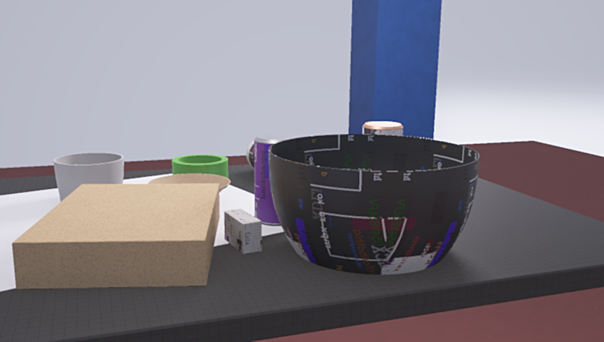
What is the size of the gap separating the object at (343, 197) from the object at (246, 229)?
2.0 cm
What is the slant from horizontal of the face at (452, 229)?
72 degrees
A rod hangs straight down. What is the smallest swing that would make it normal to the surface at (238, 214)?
0 degrees
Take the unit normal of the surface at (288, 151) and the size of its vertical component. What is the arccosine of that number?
89 degrees
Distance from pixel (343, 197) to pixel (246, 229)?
15.3 cm
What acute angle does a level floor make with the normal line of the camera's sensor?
12 degrees
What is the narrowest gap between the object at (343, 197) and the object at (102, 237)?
7.4 cm
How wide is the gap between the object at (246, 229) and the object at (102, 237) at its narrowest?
1.2 cm
